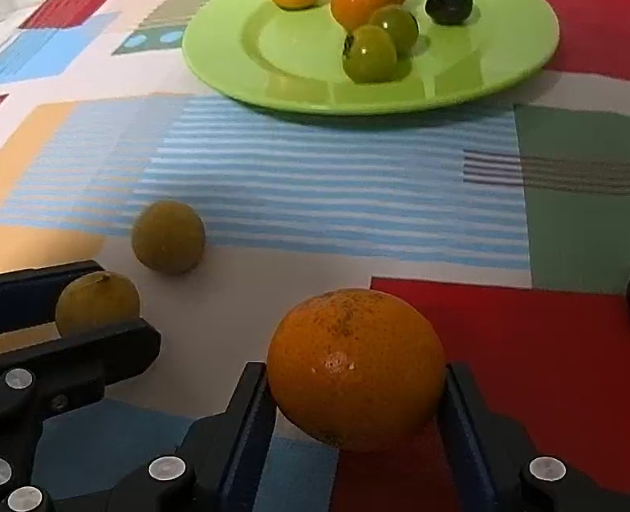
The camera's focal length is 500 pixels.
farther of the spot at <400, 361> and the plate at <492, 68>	the plate at <492, 68>
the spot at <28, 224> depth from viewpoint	21 centimetres
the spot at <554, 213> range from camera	17 centimetres
